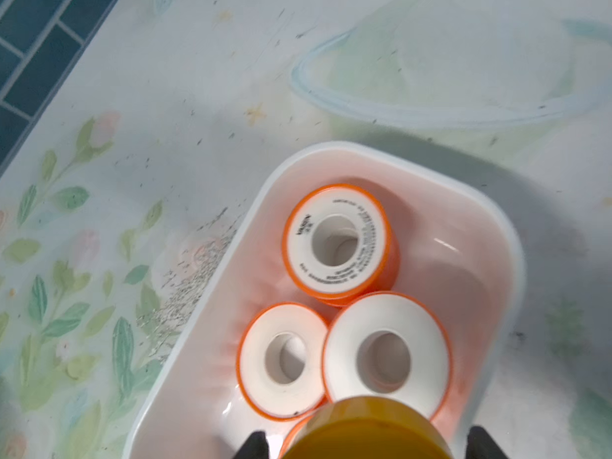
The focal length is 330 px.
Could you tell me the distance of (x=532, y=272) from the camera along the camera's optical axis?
0.20m

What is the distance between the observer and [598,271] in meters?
0.19

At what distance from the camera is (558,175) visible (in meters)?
0.21

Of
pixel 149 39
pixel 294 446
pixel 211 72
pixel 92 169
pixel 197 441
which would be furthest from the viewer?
pixel 149 39

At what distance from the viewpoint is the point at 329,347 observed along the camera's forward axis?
0.19 m

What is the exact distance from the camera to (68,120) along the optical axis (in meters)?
0.47

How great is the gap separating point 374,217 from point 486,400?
13.1cm

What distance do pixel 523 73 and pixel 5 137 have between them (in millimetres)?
640

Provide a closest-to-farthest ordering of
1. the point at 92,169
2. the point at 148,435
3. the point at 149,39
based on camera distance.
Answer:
the point at 148,435, the point at 92,169, the point at 149,39

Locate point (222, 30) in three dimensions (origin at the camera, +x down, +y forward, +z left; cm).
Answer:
(-20.8, 41.2, 8.9)

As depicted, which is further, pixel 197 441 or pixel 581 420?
pixel 197 441

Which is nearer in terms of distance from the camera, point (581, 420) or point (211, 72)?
point (581, 420)

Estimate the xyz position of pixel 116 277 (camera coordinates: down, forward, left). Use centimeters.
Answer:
(4.5, 35.3, 17.7)

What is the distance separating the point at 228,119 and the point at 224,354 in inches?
8.63

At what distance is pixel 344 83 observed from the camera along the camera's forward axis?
1.042ft

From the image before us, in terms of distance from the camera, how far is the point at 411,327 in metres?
0.17

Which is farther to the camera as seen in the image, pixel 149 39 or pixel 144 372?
pixel 149 39

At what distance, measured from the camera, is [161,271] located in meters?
0.33

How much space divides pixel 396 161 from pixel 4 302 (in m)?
0.44

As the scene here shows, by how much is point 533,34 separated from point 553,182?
12.4cm

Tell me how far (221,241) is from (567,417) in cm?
28.8

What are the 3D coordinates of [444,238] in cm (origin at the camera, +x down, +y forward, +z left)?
(0.6, 22.3, -9.9)

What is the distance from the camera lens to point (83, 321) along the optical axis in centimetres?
35.1
